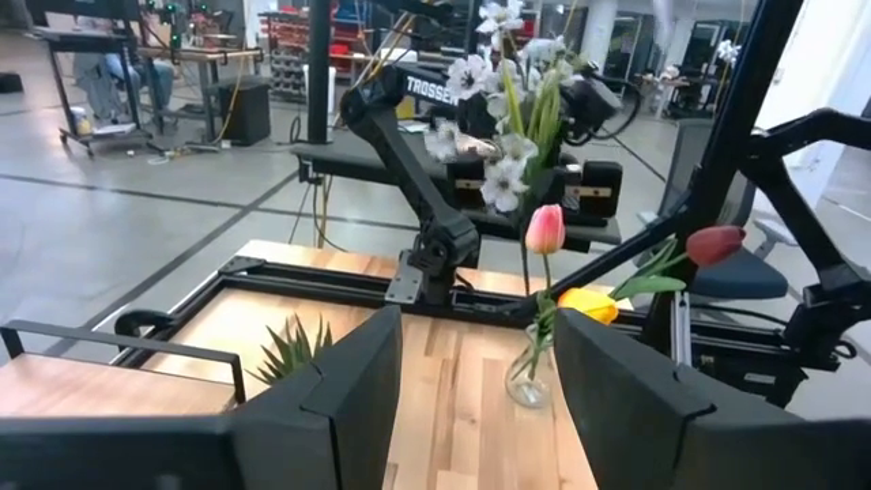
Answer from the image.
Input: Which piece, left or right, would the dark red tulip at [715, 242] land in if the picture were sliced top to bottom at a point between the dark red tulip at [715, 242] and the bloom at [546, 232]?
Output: right
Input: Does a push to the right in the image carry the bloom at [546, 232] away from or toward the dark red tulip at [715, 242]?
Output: toward
